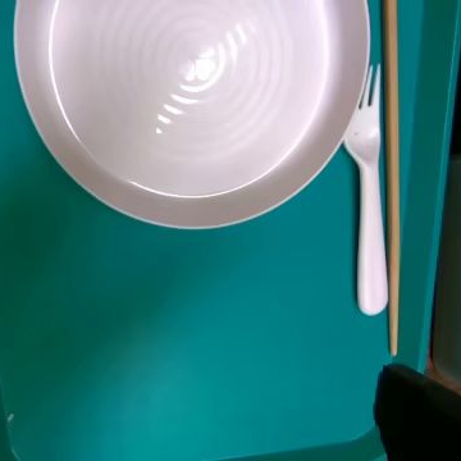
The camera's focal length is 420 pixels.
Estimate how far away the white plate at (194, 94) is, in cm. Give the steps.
True size ≈ 17.6 cm
Opposite edges: (30, 113), (352, 113)
Size in the image = 352 - 30 = 322 px
Depth = focal length · true size / size in the image = 420 · 17.6 / 322 = 23.0 cm
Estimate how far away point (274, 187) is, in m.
0.244
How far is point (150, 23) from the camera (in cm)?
22.5
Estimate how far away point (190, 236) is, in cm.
26.1
